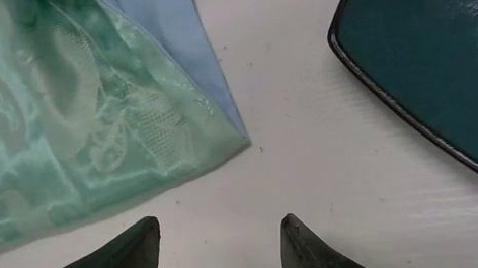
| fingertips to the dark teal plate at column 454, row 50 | 116 millimeters |
